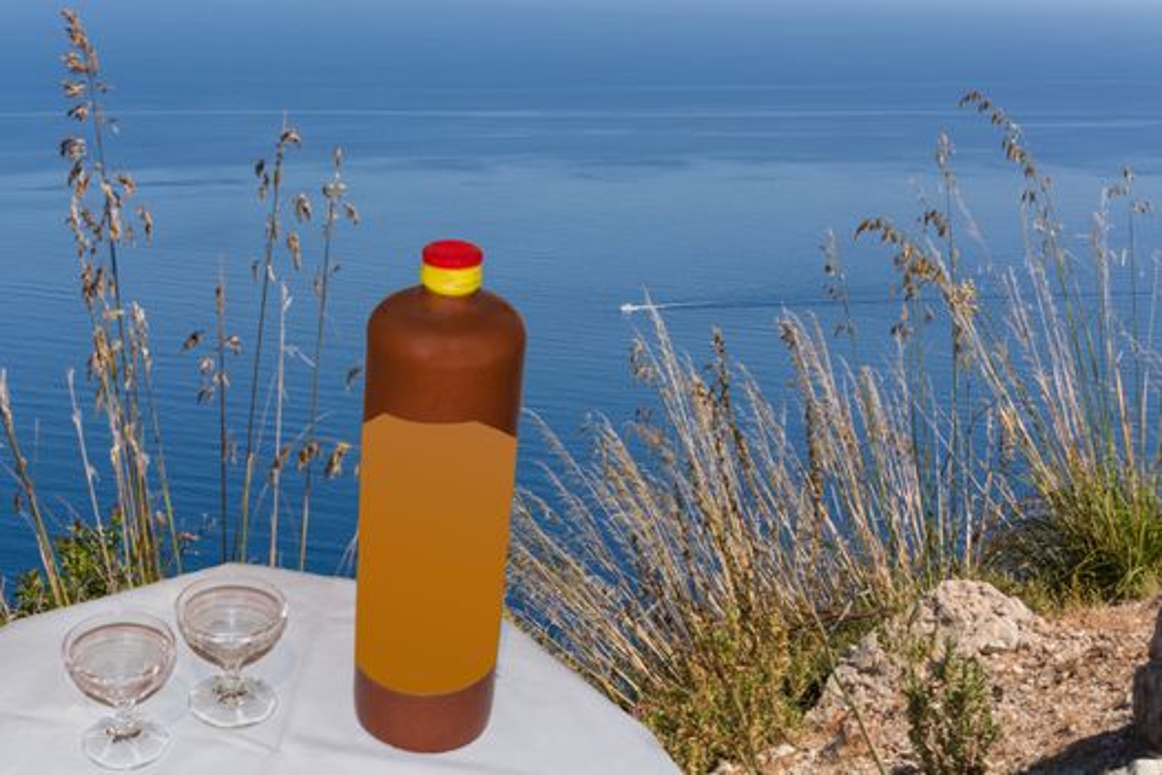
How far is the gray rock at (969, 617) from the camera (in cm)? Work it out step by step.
Edge pixels: (928, 592), (1036, 637)
Real size ≈ 20.4 cm
Size in the image = √((1036 - 928)² + (637 - 592)²) = 117 px
Focal length ≈ 1410 px
Depth = focal length × real size / size in the image = 1410 × 20.4 / 117 = 245.8 cm
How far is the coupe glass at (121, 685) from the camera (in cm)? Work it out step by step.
Edge pixels: (119, 614), (119, 770)
Real size ≈ 13.5 cm
Size in the image = 770 - 614 = 156 px
Depth = focal length × real size / size in the image = 1410 × 13.5 / 156 = 122.0 cm
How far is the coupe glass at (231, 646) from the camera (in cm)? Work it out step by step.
Edge pixels: (231, 581), (231, 728)
Real size ≈ 13.4 cm
Size in the image = 728 - 581 = 147 px
Depth = focal length × real size / size in the image = 1410 × 13.4 / 147 = 128.5 cm
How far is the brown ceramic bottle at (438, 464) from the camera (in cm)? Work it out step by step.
Edge pixels: (451, 238), (422, 752)
Real size ≈ 39.6 cm
Size in the image = √((451 - 422)² + (752 - 238)²) = 515 px
Depth = focal length × real size / size in the image = 1410 × 39.6 / 515 = 108.4 cm
